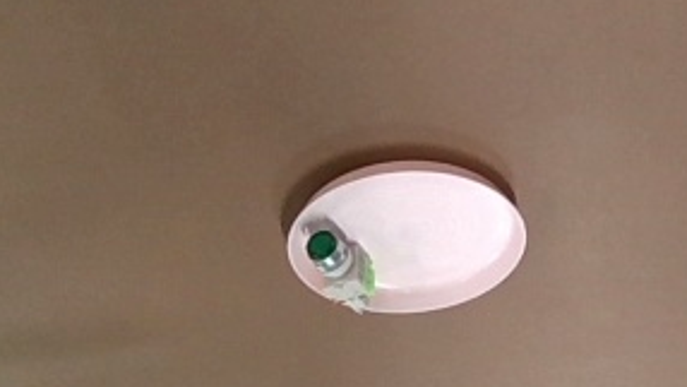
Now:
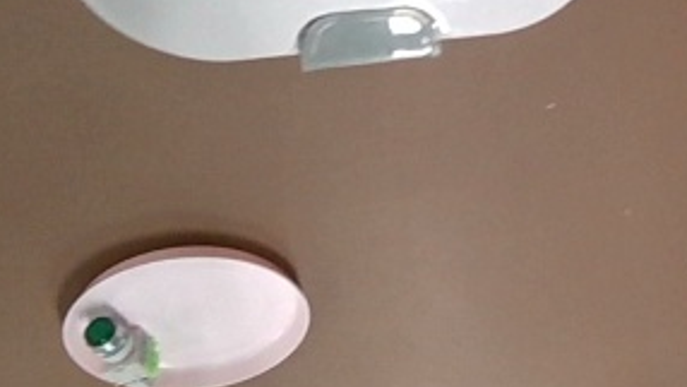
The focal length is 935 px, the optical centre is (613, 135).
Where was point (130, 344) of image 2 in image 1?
[349, 261]
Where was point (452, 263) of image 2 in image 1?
[675, 191]
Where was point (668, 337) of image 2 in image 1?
out of view
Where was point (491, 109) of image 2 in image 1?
out of view
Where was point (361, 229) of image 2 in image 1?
[586, 150]
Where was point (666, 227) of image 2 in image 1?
out of view
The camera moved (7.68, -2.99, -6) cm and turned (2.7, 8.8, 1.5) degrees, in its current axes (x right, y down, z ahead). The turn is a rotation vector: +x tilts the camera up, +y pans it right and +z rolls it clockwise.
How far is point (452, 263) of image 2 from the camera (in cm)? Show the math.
Match in image 1: (675, 191)
Lens distortion: small
Corrected for the turn = (675, 191) rotated by (-2.7, -8.8, -1.5) degrees = (533, 236)
Disparity in x = 533 - 452 = 81 px
Pixels from centre = 533 - 613 = -80 px
Depth = (focal length · move right - pixels from centre · move ahead) / disparity = (935 · 7.68 - (-80) · (-6)) / 81 = (7180.8 - 480) / 81 = 6700.8 / 81 = 82.7 cm
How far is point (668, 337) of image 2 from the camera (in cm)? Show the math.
Match in image 1: out of view, so can't triangulate
Estimated depth ≈ 103.1 cm
